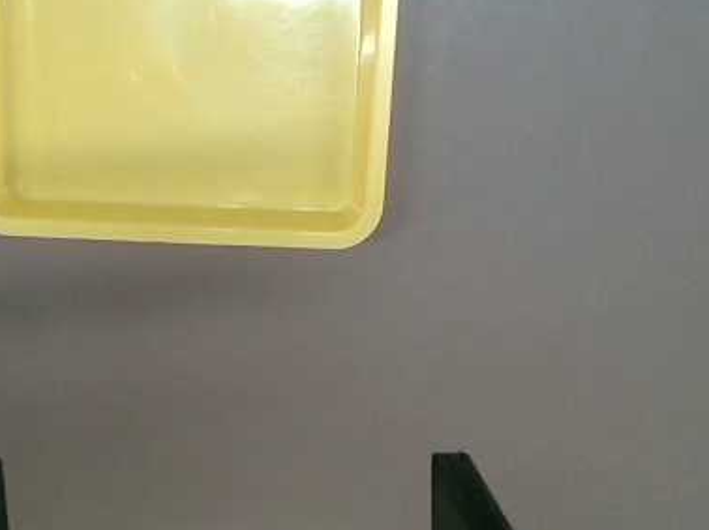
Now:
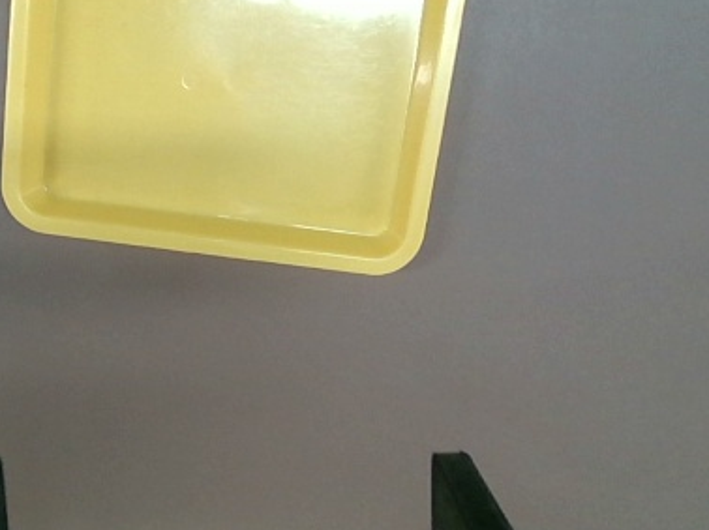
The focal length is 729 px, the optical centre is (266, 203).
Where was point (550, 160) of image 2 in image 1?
[504, 120]
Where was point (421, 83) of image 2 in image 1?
[366, 54]
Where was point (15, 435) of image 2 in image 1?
[7, 438]
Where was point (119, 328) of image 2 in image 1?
[93, 324]
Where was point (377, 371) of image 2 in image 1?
[353, 345]
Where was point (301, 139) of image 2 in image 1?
[253, 121]
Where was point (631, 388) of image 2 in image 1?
[608, 342]
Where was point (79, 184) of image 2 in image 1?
[40, 184]
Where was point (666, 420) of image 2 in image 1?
[646, 371]
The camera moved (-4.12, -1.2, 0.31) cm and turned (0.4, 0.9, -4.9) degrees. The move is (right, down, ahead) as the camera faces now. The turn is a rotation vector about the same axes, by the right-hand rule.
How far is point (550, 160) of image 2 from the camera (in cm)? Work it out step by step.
In image 1: (504, 120)
Lens distortion: small
With the camera's turn undone = (504, 120) rotated by (-0.4, -0.9, 4.9) degrees = (497, 146)
Disparity in x = 497 - 550 = -53 px
Pixels from centre = 497 - 266 = 231 px
Depth = (focal length * move right - pixels from centre * move ahead) / disparity = (729 * (-4.12) - 231 * 0.31) / (-53) = (-3003.48 - 71.61) / (-53) = -3075.09 / (-53) = 58.0 cm
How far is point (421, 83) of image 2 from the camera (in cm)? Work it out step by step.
In image 1: (366, 54)
Lens distortion: small
With the camera's turn undone = (366, 54) rotated by (-0.4, -0.9, 4.9) degrees = (366, 68)
Disparity in x = 366 - 421 = -55 px
Pixels from centre = 366 - 266 = 100 px
Depth = (focal length * move right - pixels from centre * move ahead) / disparity = (729 * (-4.12) - 100 * 0.31) / (-55) = (-3003.48 - 31) / (-55) = -3034.48 / (-55) = 55.2 cm
